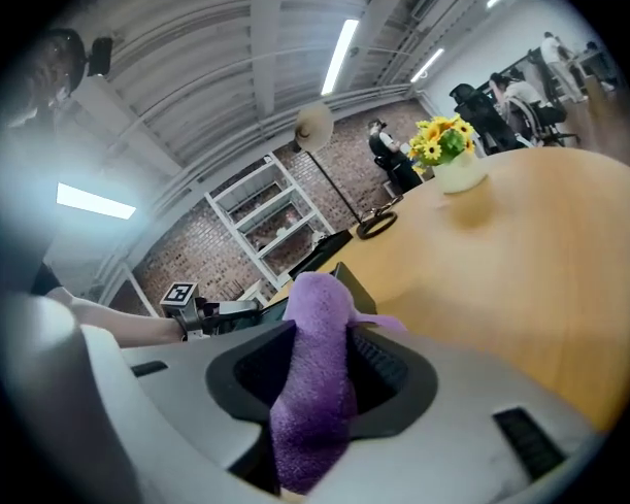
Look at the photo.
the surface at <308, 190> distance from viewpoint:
99.9 in
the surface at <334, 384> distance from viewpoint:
3.4 in
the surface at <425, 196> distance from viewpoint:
16.4 in
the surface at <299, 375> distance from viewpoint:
3.5 in
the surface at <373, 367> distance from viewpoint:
2.9 in
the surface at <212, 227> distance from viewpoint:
88.5 in
